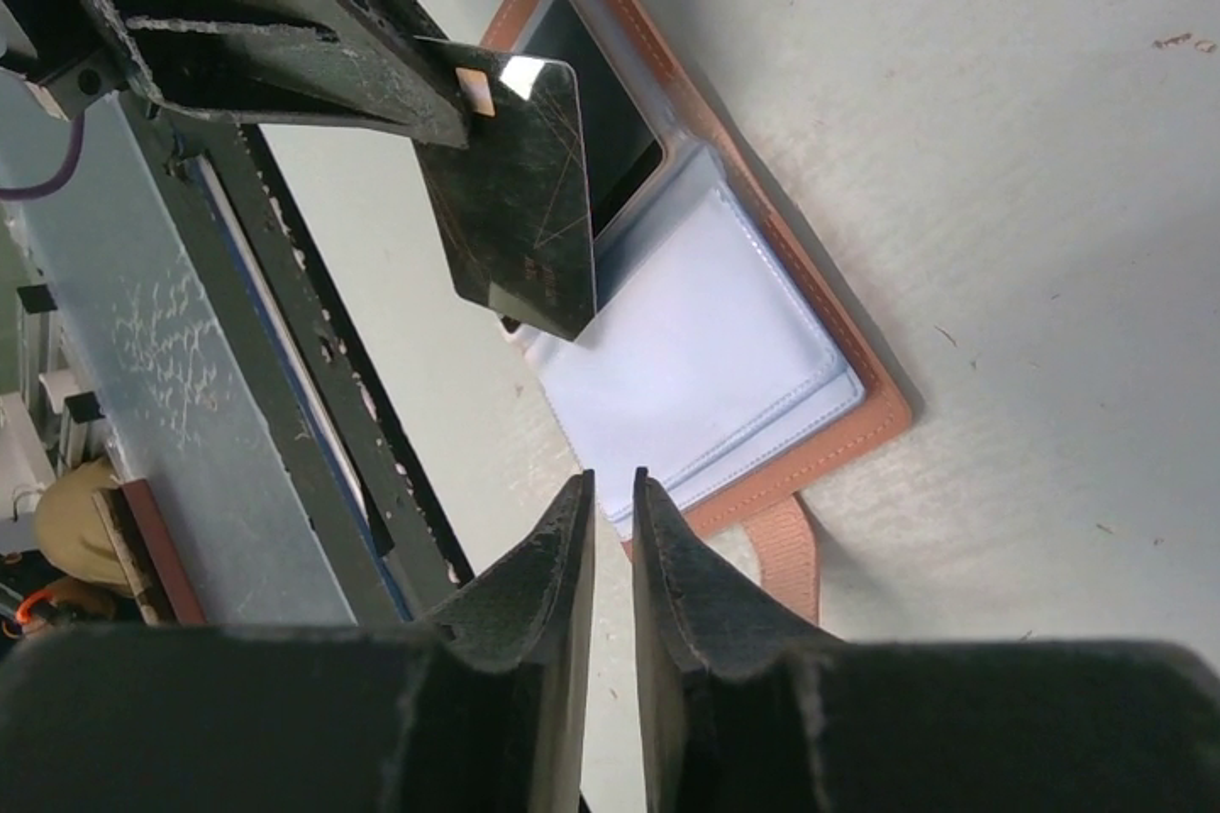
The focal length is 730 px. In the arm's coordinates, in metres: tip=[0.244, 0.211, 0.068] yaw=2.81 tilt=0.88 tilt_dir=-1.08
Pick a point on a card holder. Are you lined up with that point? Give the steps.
Card holder: at (800, 414)
Spot straight below the gripper: (742, 425)
Error right in the image ≈ 0.015 m
Error up in the image ≈ 0.007 m
Image right, in the arm's axes = (cos(yaw), sin(yaw)) = (cos(2.81), sin(2.81)) = (-0.946, 0.326)
Image up, in the arm's axes = (-sin(yaw), cos(yaw)) = (-0.326, -0.946)
Move = error right × image right + error up × image up = 0.015 × (-0.946, 0.326) + 0.007 × (-0.326, -0.946) = (-0.016, -0.002) m
Target = tip + move = (0.244, 0.211) + (-0.016, -0.002) = (0.228, 0.209) m
Distance to move = √((-0.016)² + (-0.002)²) = 0.016 m
Lined up (within 0.02 m)? 0.016 < 0.02, so yes
